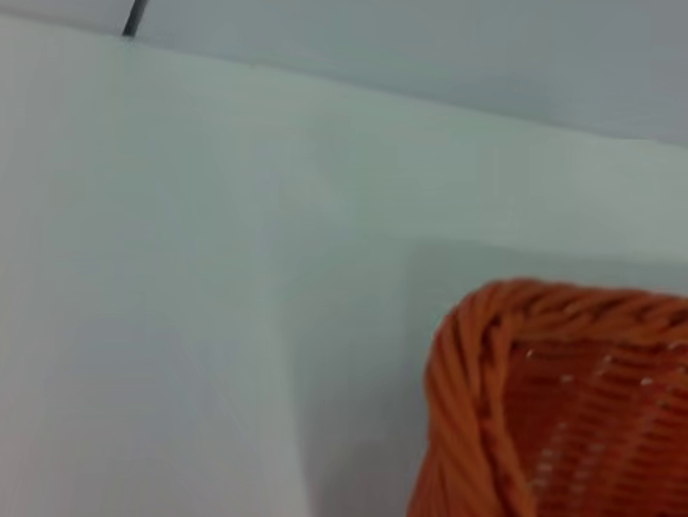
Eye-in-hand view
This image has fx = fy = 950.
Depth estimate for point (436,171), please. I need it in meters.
~0.384 meters
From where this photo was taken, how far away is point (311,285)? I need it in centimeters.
~32.2 centimeters
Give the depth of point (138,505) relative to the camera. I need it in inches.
~10.1 inches
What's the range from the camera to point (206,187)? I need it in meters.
~0.327 meters
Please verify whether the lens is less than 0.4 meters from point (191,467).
yes
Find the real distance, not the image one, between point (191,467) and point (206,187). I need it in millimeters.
~102 millimeters
